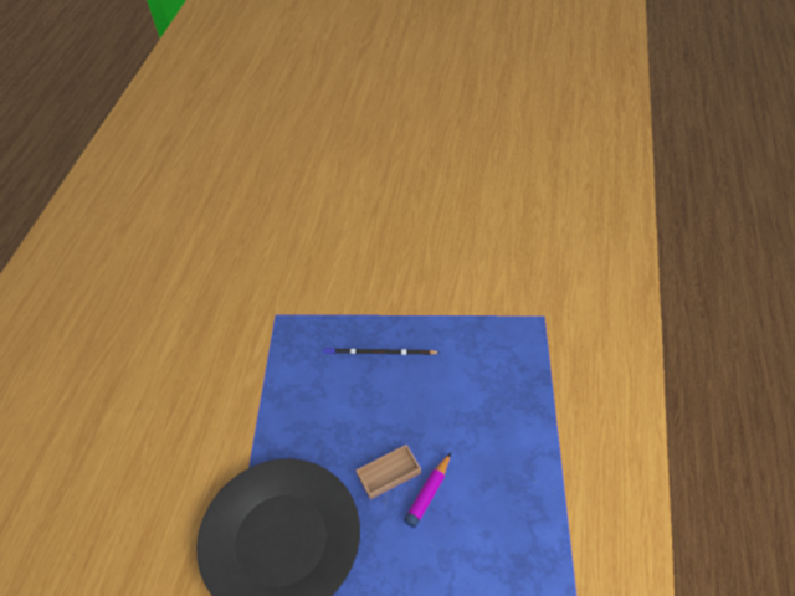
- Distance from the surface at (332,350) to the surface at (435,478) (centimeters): 21.7
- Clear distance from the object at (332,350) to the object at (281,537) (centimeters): 15.3
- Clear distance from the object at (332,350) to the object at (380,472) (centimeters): 12.8
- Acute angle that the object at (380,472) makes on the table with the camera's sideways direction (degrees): 28
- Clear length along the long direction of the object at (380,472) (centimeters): 6.1
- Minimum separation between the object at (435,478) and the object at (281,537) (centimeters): 4.7
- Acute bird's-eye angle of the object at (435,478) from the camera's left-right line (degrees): 59
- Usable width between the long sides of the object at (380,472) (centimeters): 3.0
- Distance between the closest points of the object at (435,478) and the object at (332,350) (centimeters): 13.7
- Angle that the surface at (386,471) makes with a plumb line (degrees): 90
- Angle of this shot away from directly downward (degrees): 37
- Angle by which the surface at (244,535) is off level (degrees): 0
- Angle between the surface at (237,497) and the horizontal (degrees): 21
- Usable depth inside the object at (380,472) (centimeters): 1.0
